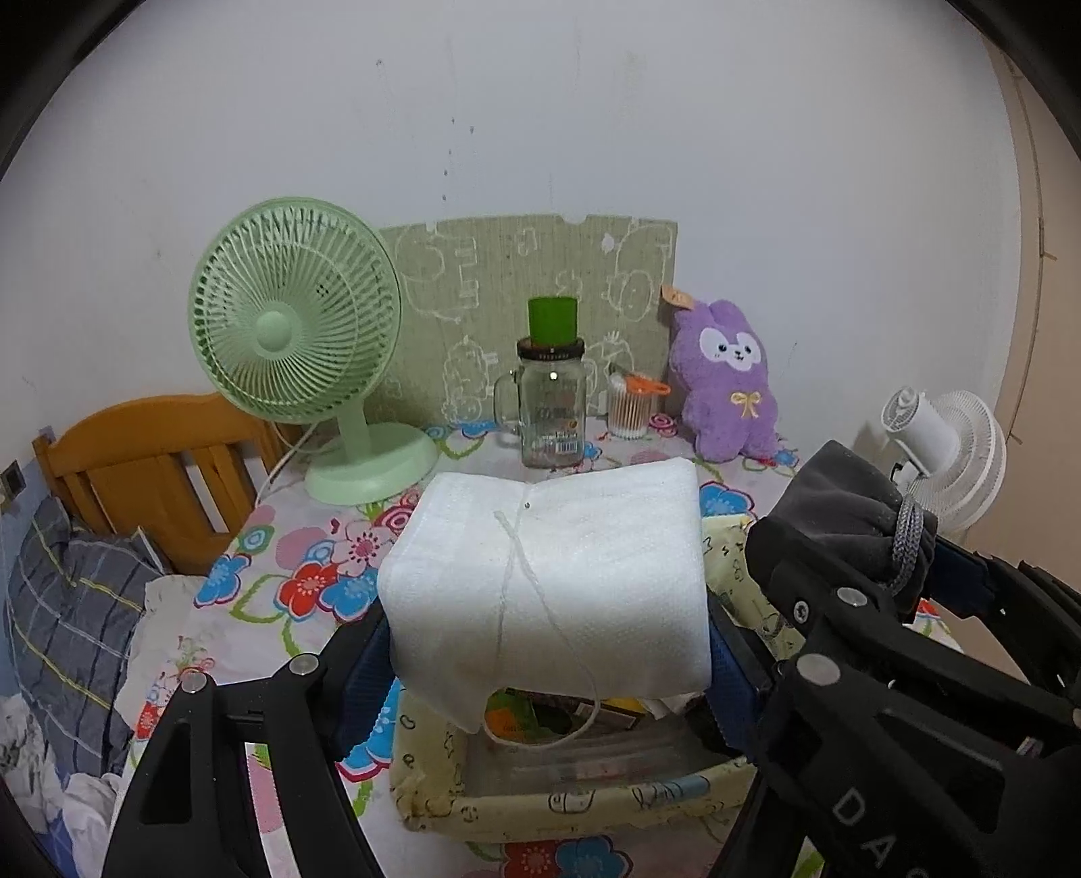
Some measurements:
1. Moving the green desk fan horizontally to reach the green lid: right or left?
right
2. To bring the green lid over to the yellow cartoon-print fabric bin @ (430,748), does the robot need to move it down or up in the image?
down
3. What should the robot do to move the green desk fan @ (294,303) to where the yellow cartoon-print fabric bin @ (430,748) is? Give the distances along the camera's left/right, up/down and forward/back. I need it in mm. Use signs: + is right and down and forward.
152, 247, -130
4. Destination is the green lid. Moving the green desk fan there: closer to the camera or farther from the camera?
farther
